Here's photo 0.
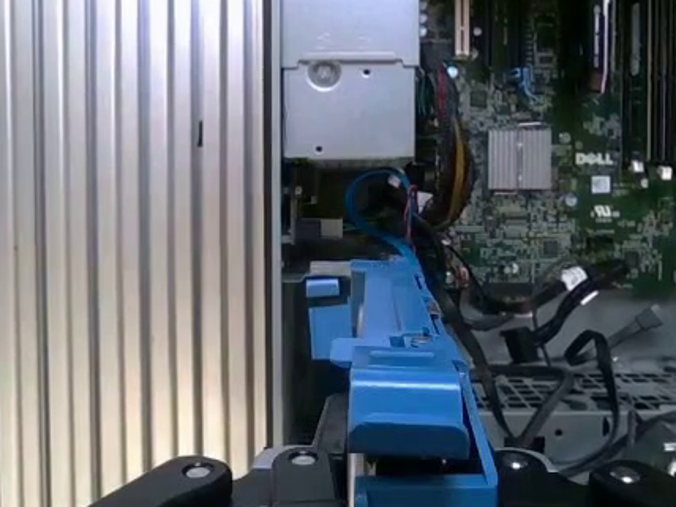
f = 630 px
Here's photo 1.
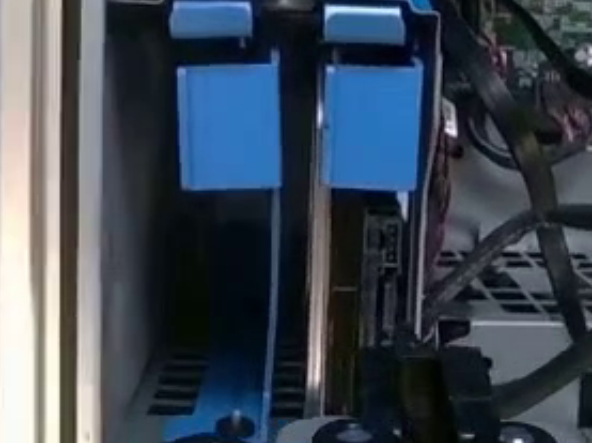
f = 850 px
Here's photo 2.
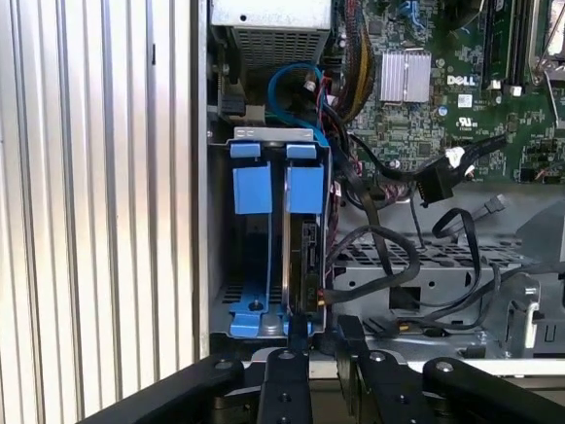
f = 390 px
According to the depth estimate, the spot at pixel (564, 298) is 289 mm from the camera.
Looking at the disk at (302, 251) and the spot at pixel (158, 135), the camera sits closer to the disk at (302, 251).
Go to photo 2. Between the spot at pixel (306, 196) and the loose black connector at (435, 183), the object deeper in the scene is the loose black connector at (435, 183).
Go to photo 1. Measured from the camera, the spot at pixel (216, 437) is 118 mm away.
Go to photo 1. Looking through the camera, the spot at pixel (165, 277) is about 286 mm away.
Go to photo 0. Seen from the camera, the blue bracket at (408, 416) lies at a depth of 109 mm.
